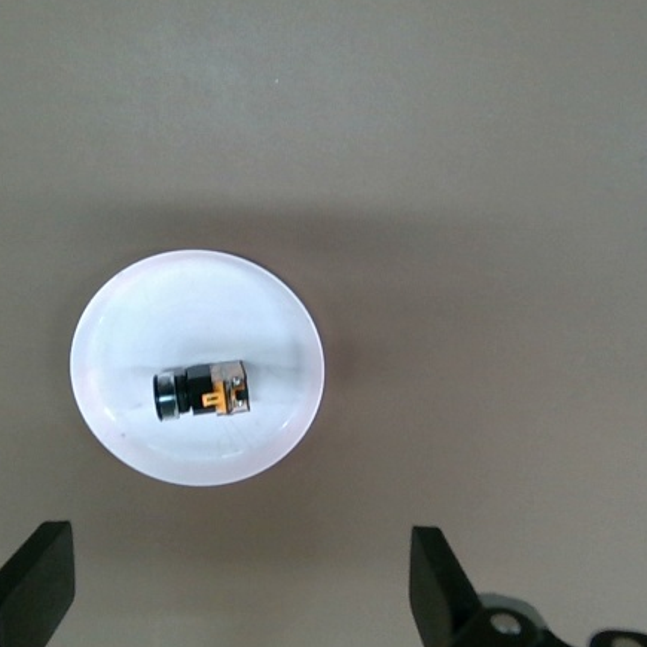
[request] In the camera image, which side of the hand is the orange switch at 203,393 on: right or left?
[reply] Left.
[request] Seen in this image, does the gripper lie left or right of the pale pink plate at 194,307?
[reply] Right.
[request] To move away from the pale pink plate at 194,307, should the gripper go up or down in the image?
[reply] Down.
